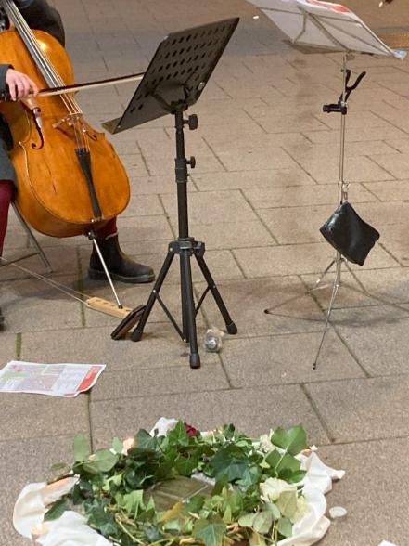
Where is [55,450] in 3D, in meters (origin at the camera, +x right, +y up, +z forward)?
(-0.45, -0.53, 3.27)

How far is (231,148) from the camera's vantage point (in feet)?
22.0

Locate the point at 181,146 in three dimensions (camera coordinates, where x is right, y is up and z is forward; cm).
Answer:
(-8, 44, 368)

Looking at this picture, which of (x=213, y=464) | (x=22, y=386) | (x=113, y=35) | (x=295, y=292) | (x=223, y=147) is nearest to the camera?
(x=213, y=464)

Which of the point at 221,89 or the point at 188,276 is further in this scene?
the point at 221,89

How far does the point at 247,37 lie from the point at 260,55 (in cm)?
130

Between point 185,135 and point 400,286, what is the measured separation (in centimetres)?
282

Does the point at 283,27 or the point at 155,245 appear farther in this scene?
the point at 155,245

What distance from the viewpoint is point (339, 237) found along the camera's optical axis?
3.89 meters

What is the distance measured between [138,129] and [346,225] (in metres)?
3.53

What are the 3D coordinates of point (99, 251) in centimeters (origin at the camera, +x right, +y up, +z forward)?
(-42, 9, 434)

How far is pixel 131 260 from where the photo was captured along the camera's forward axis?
467cm

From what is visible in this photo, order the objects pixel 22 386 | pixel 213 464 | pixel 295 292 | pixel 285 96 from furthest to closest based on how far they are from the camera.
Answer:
pixel 285 96, pixel 295 292, pixel 22 386, pixel 213 464

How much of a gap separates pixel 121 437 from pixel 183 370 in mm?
511

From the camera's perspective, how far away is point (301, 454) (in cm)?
310

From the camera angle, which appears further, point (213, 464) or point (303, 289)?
point (303, 289)

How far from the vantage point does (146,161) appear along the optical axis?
21.1ft

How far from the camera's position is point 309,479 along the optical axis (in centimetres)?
300

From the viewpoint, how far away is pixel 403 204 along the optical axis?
548 centimetres

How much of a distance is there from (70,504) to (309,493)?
65 cm

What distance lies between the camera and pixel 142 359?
3869 millimetres

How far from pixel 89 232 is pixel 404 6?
10.1m

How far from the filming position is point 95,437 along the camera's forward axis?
10.9 ft
